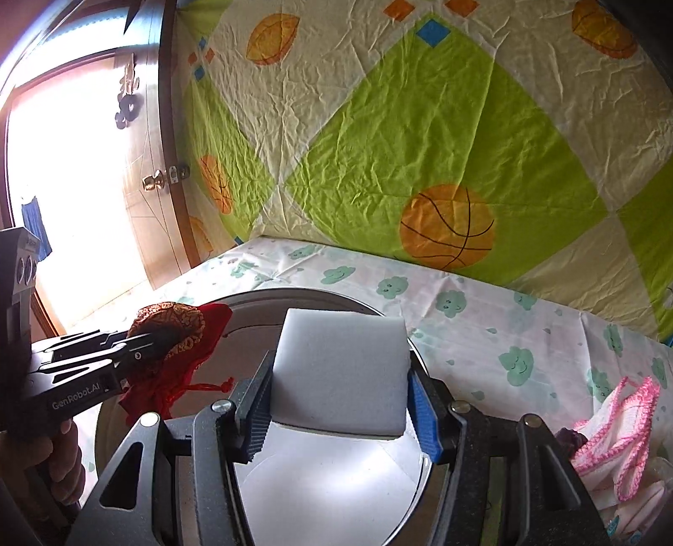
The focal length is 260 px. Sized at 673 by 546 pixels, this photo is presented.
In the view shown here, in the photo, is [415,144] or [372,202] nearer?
[415,144]

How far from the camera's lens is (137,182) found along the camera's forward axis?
2.418 feet

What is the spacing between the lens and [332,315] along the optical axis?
0.116 metres

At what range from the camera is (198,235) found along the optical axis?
0.748m

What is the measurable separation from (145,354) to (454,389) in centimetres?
25.7

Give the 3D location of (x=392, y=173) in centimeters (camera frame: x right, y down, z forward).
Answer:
(7.6, -16.8, 34.2)

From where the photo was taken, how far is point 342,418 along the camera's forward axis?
87 millimetres

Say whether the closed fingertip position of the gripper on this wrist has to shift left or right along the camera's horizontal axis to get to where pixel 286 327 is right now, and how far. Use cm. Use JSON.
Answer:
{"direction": "left", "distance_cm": 2.5}

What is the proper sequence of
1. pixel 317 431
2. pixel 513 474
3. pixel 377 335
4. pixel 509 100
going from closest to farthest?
pixel 513 474 < pixel 317 431 < pixel 377 335 < pixel 509 100

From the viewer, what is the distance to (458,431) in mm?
64

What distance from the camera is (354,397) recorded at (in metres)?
0.091

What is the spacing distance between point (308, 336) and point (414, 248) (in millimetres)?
329

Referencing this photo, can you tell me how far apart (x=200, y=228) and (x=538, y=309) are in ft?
2.965

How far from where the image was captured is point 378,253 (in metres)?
0.449

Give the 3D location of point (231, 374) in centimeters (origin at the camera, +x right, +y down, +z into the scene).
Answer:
(-11.3, 8.9, 24.3)

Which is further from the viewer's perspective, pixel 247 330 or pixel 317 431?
pixel 247 330

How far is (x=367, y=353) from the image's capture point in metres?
0.103

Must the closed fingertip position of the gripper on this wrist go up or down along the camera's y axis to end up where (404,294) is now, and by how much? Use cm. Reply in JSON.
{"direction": "up", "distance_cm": 2.9}

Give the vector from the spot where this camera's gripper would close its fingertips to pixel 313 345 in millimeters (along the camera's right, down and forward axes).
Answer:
(-12, -13, -23)

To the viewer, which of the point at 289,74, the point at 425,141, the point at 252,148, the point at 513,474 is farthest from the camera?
the point at 252,148

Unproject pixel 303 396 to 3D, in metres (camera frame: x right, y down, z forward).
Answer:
(-0.014, 0.041, 0.092)

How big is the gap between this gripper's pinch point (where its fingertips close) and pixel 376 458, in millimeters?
97

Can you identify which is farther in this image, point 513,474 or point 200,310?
point 200,310

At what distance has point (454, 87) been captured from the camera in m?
0.226

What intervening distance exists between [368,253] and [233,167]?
36.7 cm

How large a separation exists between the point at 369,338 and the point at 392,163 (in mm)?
310

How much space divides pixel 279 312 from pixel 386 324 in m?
0.191
